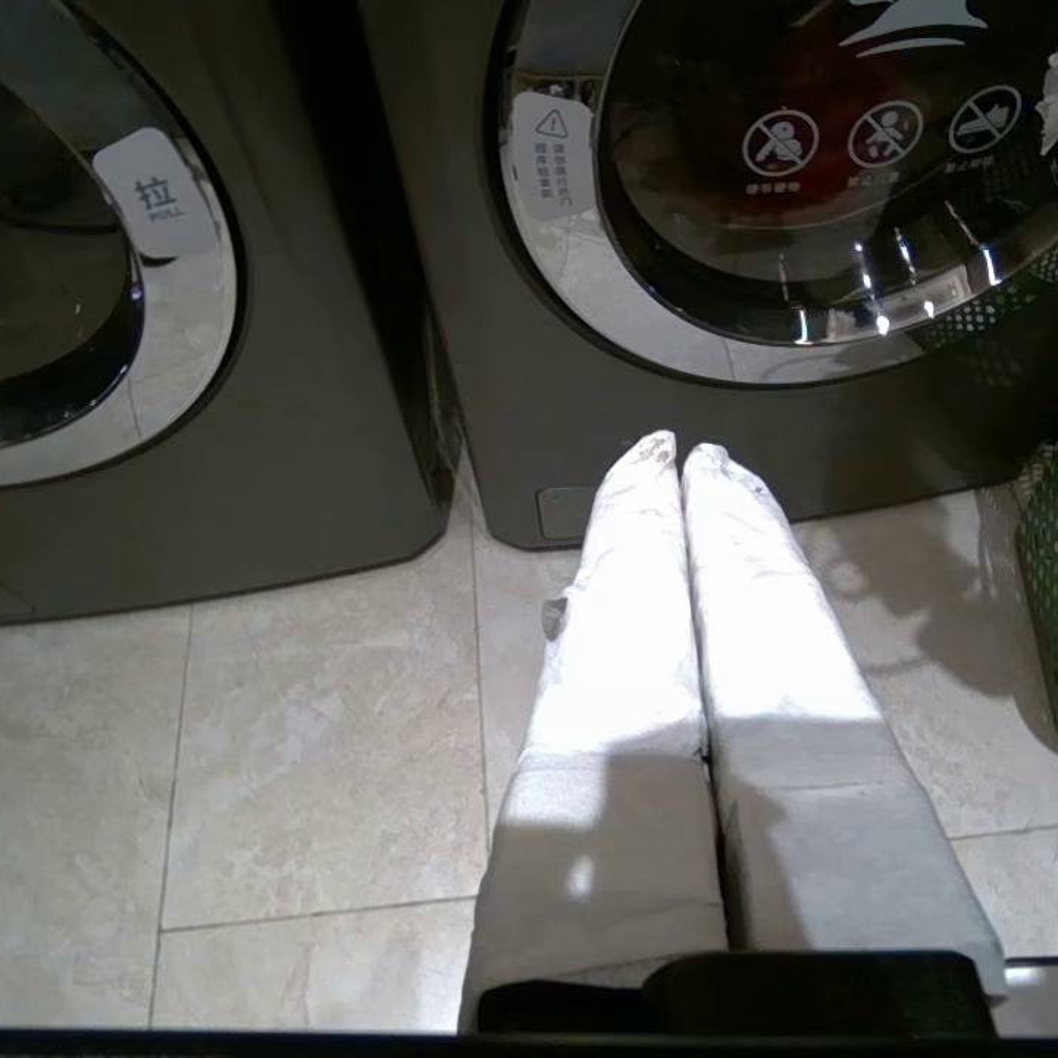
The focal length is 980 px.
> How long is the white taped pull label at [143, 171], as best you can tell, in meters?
~0.089 meters
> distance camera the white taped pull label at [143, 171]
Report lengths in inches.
~24.7 inches
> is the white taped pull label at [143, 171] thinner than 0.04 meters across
no
